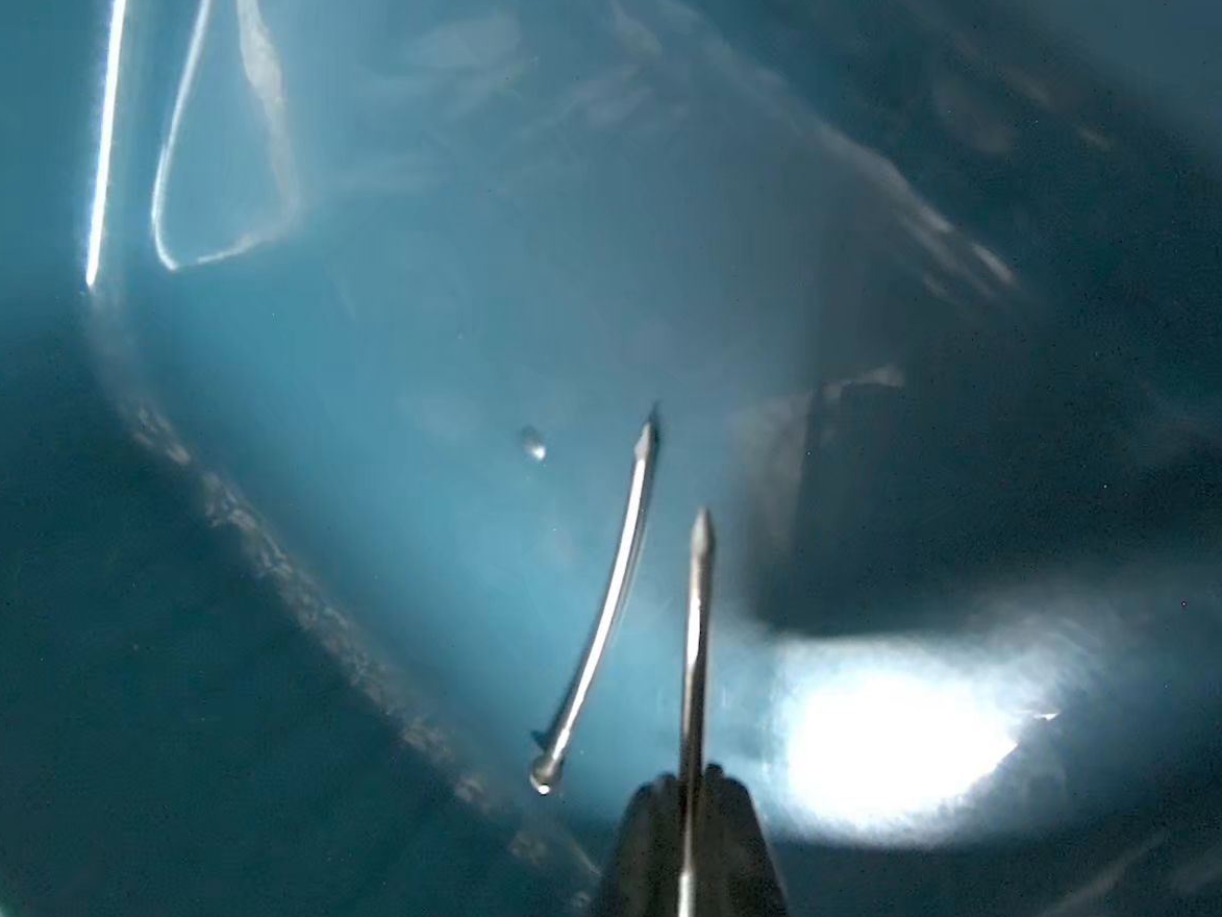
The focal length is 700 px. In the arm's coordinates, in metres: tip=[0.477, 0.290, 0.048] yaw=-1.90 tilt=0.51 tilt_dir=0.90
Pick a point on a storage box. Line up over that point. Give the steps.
Storage box: pixel (337, 305)
Where the gripper would land: (748, 699)
Error right in the picture ≈ -0.082 m
Error up in the picture ≈ 0.054 m
Picture right, in the arm's axes = (cos(yaw), sin(yaw)) = (cos(-1.90), sin(-1.90)) = (-0.323, -0.946)
Picture up, in the arm's axes = (-sin(yaw), cos(yaw)) = (0.946, -0.323)
Move = error right * picture right + error up * picture up = -0.082 * (-0.323, -0.946) + 0.054 * (0.946, -0.323) = (0.078, 0.060) m
Target = tip + move = (0.477, 0.290) + (0.078, 0.060) = (0.555, 0.350) m
Distance to move = sqrt(0.078^2 + 0.060^2) = 0.098 m
Lined up before moving (within 0.02 m)? 0.098 >= 0.02, so no
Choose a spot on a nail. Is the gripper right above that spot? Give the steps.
Nail: pixel (696, 629)
Where the gripper would land: (748, 699)
Error right in the picture ≈ -0.009 m
Error up in the picture ≈ 0.010 m
Picture right, in the arm's axes = (cos(yaw), sin(yaw)) = (cos(-1.90), sin(-1.90)) = (-0.323, -0.946)
Picture up, in the arm's axes = (-sin(yaw), cos(yaw)) = (0.946, -0.323)
Move = error right * picture right + error up * picture up = -0.009 * (-0.323, -0.946) + 0.010 * (0.946, -0.323) = (0.012, 0.005) m
Target = tip + move = (0.477, 0.290) + (0.012, 0.005) = (0.489, 0.295) m
Distance to move = sqrt(0.012^2 + 0.005^2) = 0.013 m
Lined up (within 0.02 m)? 0.013 < 0.02, so yes
